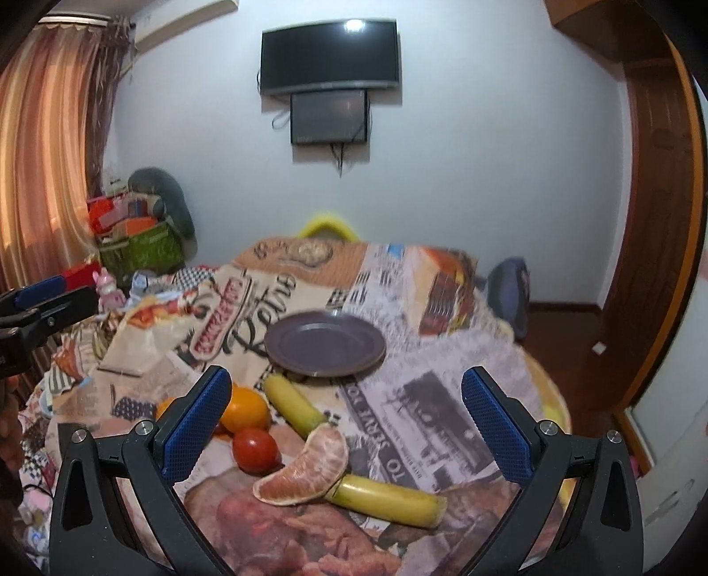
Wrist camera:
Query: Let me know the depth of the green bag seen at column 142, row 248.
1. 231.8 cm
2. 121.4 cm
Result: 2. 121.4 cm
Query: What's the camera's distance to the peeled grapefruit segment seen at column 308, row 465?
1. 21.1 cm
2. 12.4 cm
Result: 1. 21.1 cm
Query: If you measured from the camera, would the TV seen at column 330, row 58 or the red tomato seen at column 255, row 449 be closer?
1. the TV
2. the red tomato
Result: 2. the red tomato
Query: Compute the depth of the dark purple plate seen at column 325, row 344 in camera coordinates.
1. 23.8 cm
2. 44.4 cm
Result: 2. 44.4 cm
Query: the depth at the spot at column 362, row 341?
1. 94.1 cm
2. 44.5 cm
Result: 2. 44.5 cm
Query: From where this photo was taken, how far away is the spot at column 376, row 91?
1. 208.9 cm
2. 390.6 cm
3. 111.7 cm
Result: 3. 111.7 cm
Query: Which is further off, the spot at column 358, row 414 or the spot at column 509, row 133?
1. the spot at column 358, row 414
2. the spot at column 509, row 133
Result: 2. the spot at column 509, row 133
